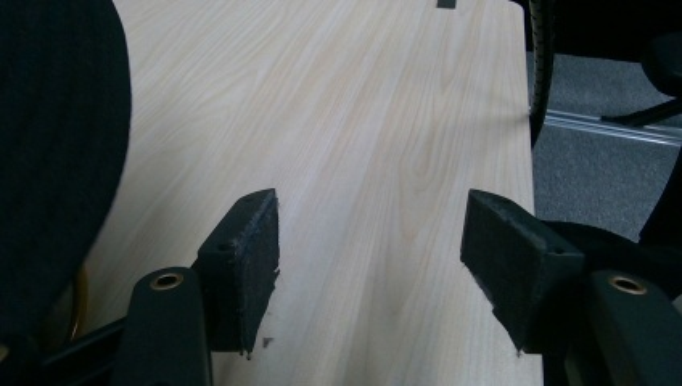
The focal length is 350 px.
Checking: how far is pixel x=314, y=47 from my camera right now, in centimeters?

34.7

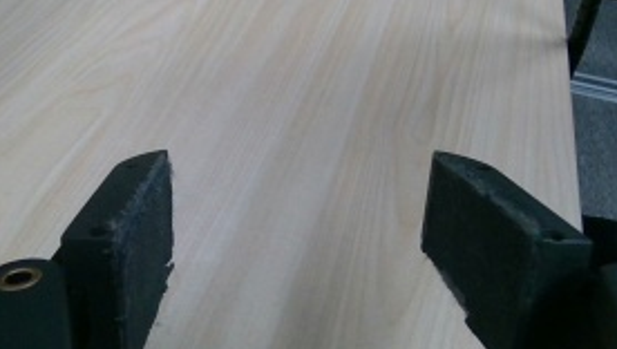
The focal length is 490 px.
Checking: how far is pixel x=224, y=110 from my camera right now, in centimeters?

25.0

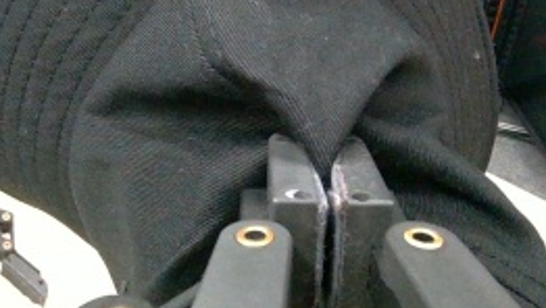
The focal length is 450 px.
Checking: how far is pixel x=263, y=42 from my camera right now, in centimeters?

8.6

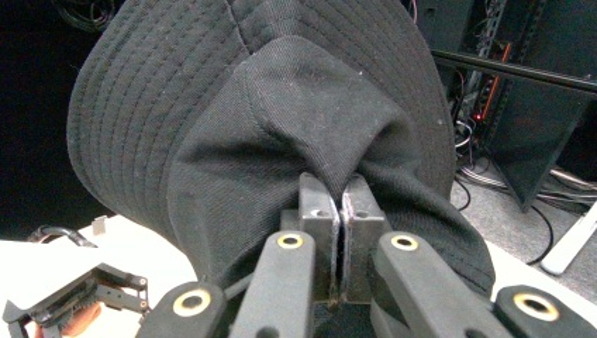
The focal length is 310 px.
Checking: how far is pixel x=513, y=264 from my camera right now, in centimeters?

47.1

